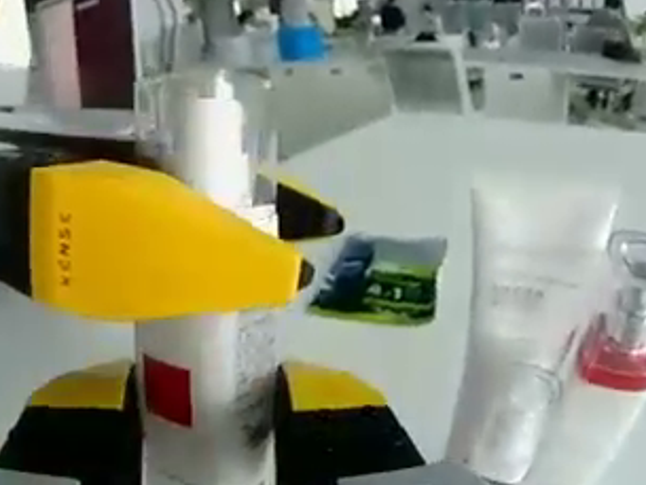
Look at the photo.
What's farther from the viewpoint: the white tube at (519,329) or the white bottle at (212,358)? My answer is the white tube.
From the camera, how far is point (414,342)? The depth is 36.9 centimetres.
